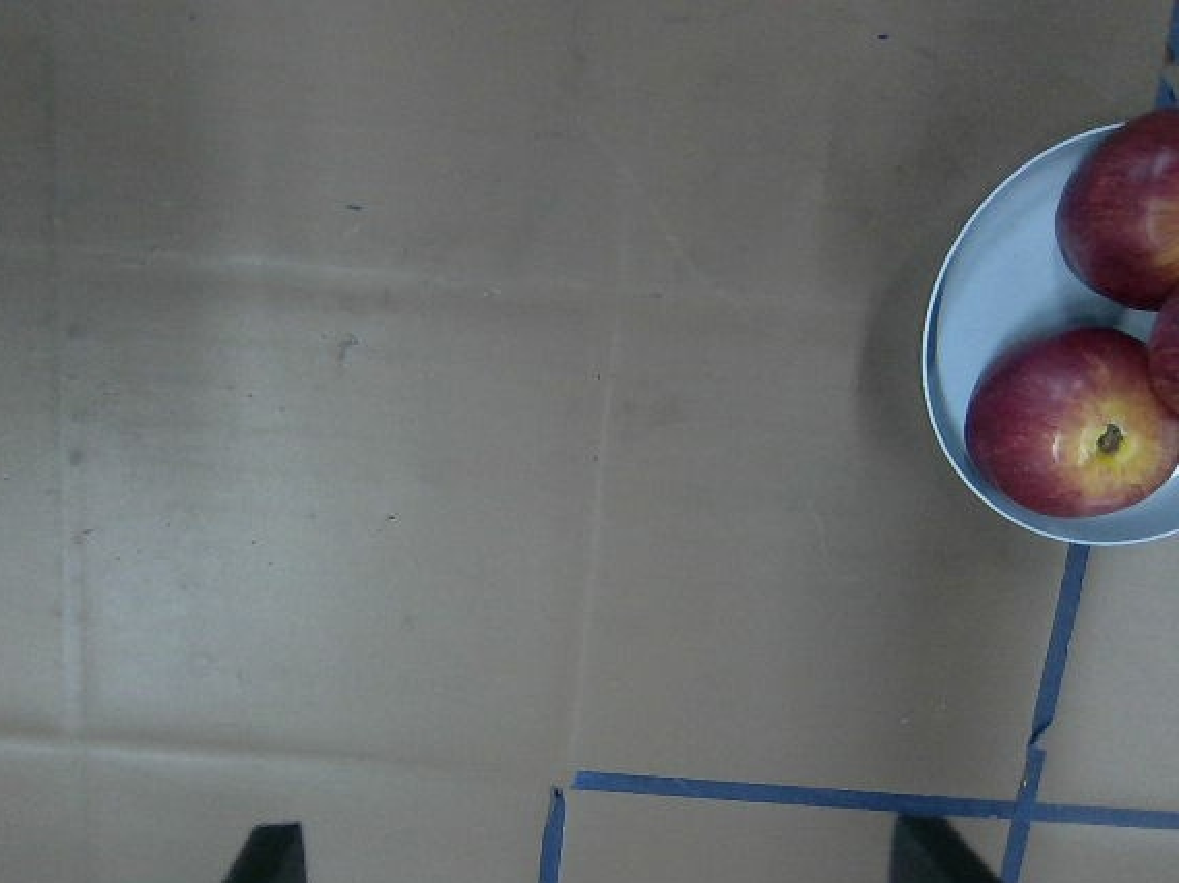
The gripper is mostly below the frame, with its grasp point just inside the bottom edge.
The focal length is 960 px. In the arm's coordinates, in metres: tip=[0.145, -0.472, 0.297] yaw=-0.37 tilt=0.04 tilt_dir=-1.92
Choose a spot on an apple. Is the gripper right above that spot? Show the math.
Apple: pixel (1070, 433)
Where the gripper would land: (550, 529)
Error right in the image ≈ 0.203 m
Error up in the image ≈ 0.046 m
Image right, in the arm's axes = (cos(yaw), sin(yaw)) = (cos(-0.37), sin(-0.37)) = (0.932, -0.362)
Image up, in the arm's axes = (-sin(yaw), cos(yaw)) = (0.362, 0.932)
Move = error right · image right + error up · image up = 0.203 · (0.932, -0.362) + 0.046 · (0.362, 0.932) = (0.206, -0.031) m
Target = tip + move = (0.145, -0.472) + (0.206, -0.031) = (0.351, -0.503) m
Distance to move = √(0.206² + (-0.031)²) = 0.208 m
Lined up (within 0.02 m)? 0.208 ≥ 0.02, so no
